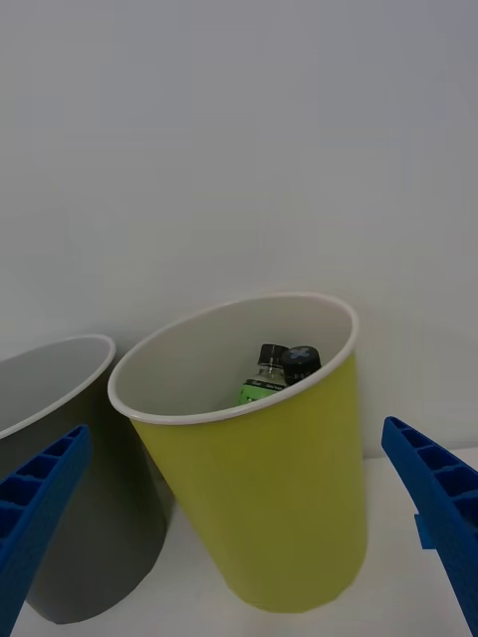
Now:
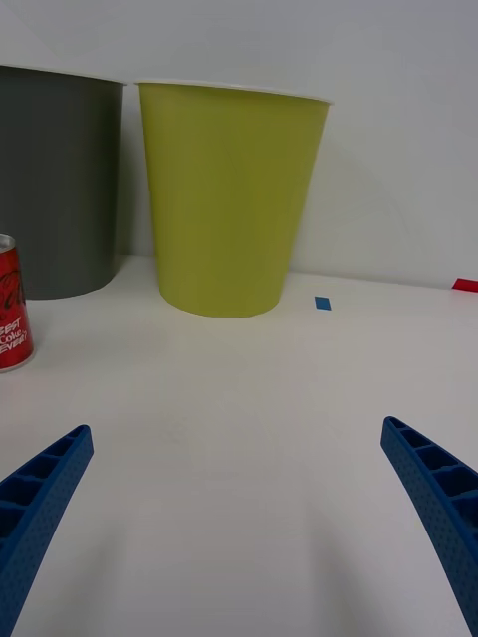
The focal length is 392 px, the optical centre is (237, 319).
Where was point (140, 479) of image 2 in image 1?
out of view
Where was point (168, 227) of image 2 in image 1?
[199, 529]
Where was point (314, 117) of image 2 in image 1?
[340, 386]
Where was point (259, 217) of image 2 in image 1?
[306, 514]
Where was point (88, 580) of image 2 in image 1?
out of view
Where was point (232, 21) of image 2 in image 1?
[213, 233]
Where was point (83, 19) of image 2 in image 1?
[65, 283]
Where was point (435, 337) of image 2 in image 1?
out of view
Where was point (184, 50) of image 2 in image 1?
[172, 276]
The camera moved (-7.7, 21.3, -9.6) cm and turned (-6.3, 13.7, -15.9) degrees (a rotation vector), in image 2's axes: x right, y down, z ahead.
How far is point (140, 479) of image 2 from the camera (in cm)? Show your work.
Same point in image 1: out of view, so can't triangulate
Estimated depth ≈ 24.8 cm
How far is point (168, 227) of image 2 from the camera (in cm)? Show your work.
Same point in image 1: (199, 529)
Lens distortion: small
With the camera's turn undone = (199, 529) rotated by (6.3, -13.7, 15.9) degrees = (53, 458)
Shift in y = 458 - 227 = 231 px
Pixels from centre = 458 - 319 = 139 px
Depth = (focal length * move down - pixels from centre * move ahead) / shift = (392 * 21.3 - 139 * (-9.6)) / 231 = (8349.6 - (-1334.4)) / 231 = 9684 / 231 = 41.9 cm
